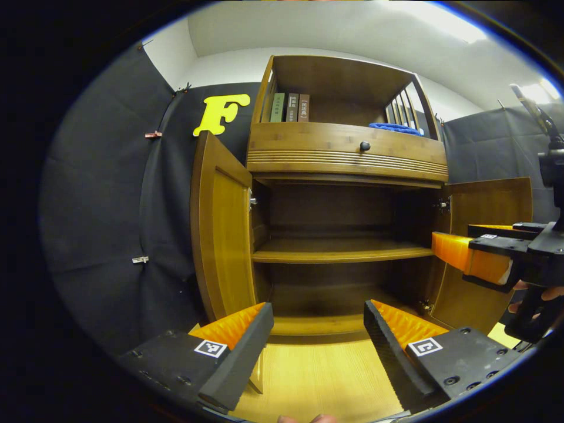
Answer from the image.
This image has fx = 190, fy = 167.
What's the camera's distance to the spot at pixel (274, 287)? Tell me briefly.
Close to 0.853 meters.
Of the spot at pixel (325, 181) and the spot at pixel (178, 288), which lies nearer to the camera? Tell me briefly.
Should be the spot at pixel (325, 181).
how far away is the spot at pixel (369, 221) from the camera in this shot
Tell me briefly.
Looks like 0.796 meters.
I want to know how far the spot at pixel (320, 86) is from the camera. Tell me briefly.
Roughly 0.682 meters.
